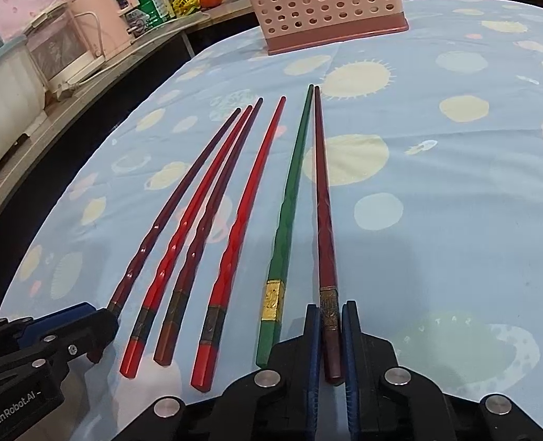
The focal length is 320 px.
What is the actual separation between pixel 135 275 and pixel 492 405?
19.7cm

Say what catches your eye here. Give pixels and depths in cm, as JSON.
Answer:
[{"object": "green chopstick", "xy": [285, 218], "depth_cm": 17.2}, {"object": "light blue cloth", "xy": [487, 176], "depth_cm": 14.1}]

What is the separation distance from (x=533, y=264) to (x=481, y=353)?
47 millimetres

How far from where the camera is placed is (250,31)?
573 millimetres

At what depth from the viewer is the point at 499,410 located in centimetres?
4.9

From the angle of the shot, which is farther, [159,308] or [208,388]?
[159,308]

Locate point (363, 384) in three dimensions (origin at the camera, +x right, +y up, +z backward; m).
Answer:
(0.021, -0.039, -0.069)

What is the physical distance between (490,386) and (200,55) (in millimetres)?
651

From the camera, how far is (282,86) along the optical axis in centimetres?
29.9

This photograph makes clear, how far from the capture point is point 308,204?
0.18 meters

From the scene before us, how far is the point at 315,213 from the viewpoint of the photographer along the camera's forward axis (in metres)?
0.17

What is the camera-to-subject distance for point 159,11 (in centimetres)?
78.8

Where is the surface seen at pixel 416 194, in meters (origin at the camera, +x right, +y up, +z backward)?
(0.073, 0.014, -0.152)

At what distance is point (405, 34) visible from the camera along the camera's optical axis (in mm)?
303

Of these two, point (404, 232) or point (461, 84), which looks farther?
point (461, 84)

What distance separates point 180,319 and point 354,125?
163mm

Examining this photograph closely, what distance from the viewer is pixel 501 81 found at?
190mm
